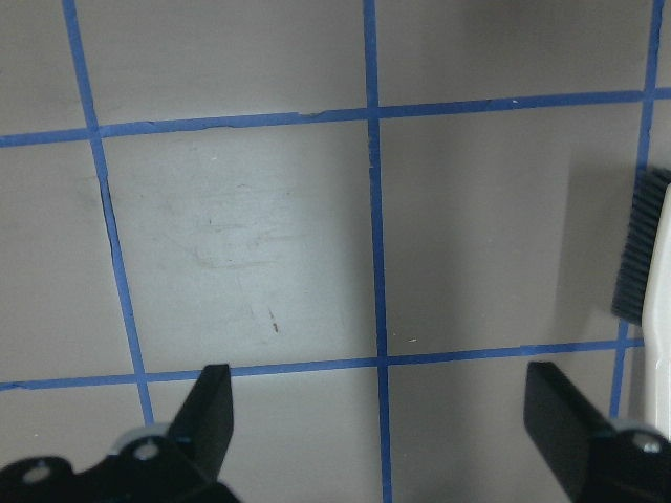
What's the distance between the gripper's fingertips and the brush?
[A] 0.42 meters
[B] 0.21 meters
[A] 0.42 meters
